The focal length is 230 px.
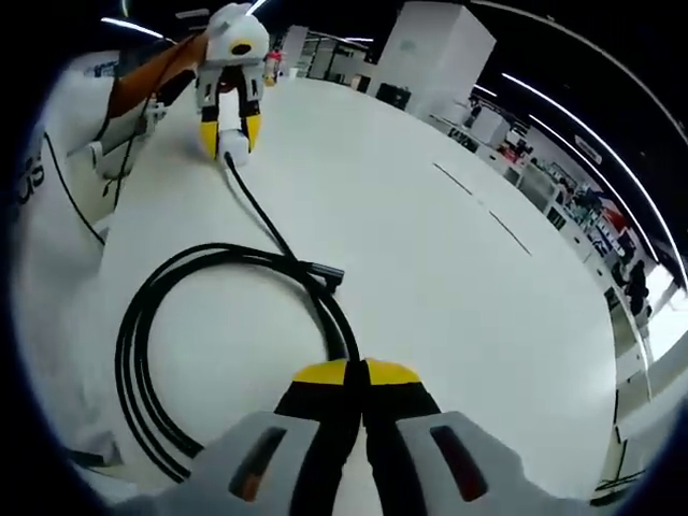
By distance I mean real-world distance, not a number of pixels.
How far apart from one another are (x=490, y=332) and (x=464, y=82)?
364.0 cm

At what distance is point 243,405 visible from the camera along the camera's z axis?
0.09 metres

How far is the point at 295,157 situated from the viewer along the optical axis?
0.29m

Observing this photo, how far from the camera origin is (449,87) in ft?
7.29

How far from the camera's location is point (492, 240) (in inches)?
12.42

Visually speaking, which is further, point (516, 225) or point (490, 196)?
point (490, 196)

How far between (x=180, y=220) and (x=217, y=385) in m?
0.14

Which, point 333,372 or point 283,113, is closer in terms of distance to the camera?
point 333,372

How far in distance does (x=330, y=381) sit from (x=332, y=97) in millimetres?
1062

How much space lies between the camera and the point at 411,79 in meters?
2.22

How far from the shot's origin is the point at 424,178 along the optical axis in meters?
0.38

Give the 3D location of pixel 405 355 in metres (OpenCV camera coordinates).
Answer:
(0.034, 0.064, 0.146)

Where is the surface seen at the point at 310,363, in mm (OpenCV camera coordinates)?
(-27, 60, 124)

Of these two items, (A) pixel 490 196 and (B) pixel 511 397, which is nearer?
(B) pixel 511 397

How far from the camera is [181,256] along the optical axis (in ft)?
0.43

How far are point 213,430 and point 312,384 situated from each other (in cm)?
6.9

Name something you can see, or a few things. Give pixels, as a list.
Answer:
- coil [145,355]

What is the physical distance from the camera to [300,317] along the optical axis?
0.465 feet
